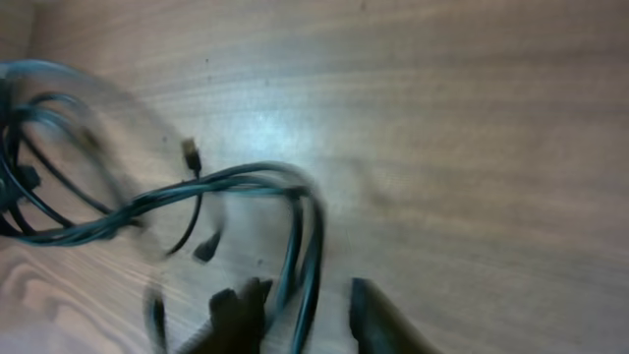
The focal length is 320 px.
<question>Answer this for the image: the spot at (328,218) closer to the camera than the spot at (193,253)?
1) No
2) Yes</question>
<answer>2</answer>
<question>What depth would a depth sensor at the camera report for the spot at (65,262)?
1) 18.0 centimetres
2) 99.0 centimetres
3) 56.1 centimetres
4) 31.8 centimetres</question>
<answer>3</answer>
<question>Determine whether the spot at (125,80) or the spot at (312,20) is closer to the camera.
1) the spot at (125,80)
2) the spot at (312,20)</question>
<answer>2</answer>
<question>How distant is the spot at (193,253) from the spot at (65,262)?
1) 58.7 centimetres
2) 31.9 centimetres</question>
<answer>2</answer>
